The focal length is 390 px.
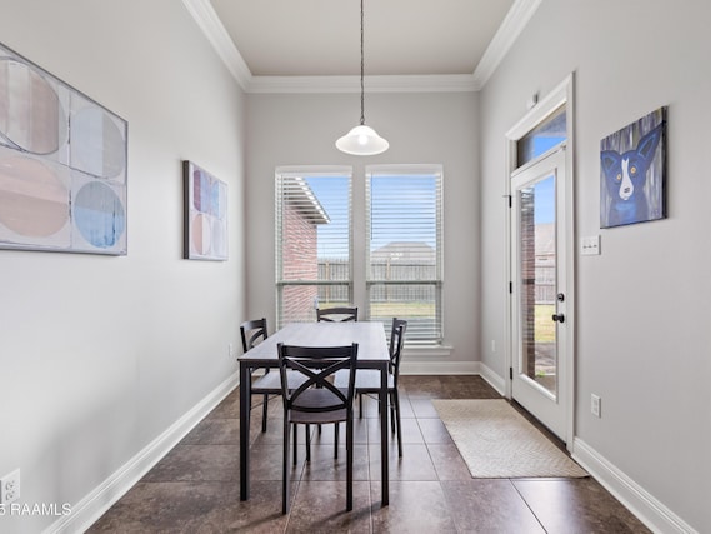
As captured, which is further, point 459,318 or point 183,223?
point 459,318

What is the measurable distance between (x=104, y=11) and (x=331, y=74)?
2.64 m

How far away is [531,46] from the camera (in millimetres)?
3138

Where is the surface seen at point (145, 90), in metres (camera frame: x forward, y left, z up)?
(2.45, 1.31, 1.10)

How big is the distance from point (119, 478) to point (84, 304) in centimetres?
101

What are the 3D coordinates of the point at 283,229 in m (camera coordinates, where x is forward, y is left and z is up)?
(4.54, 0.84, 0.43)

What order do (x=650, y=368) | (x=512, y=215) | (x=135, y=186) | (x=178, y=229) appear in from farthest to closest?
1. (x=512, y=215)
2. (x=178, y=229)
3. (x=135, y=186)
4. (x=650, y=368)

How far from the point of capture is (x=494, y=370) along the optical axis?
13.3ft

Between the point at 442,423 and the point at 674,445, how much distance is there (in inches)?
63.2

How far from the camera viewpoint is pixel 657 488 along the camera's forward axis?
6.00 ft

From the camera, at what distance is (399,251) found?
4530 mm

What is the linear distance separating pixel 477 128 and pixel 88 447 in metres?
4.45

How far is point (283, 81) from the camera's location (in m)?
4.41

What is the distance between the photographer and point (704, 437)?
157 cm

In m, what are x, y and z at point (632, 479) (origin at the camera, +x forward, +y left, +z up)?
(2.00, -1.43, -1.10)

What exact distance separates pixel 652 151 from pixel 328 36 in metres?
2.91

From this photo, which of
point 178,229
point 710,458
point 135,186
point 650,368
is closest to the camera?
point 710,458

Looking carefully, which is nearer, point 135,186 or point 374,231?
point 135,186

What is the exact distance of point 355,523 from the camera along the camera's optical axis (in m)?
1.91

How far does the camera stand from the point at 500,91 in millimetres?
3835

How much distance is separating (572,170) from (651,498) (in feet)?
6.12

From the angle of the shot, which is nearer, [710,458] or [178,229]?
[710,458]

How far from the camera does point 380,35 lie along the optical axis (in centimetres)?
359
